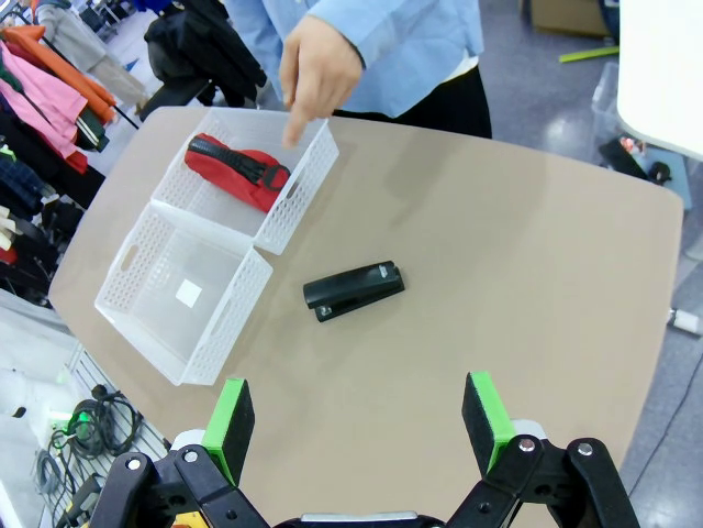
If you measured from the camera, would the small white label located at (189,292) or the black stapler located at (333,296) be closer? The black stapler.
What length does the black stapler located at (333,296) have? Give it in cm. 11.3 centimetres.
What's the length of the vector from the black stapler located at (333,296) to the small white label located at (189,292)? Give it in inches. 11.4 inches.
